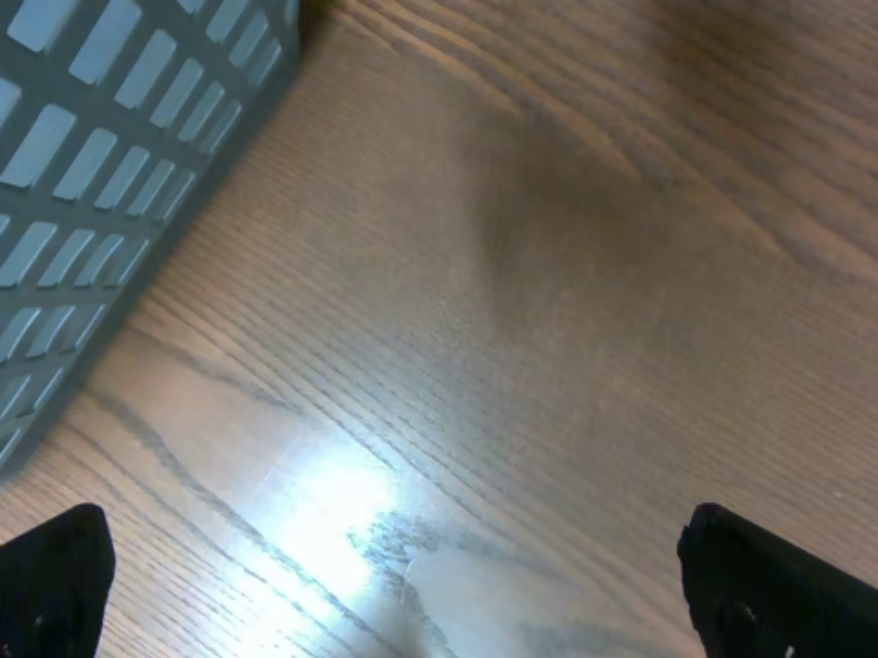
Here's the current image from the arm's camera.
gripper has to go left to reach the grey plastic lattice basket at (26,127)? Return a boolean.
true
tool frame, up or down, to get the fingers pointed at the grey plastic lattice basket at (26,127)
up
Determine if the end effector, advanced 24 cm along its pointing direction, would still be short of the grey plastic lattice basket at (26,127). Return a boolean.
false
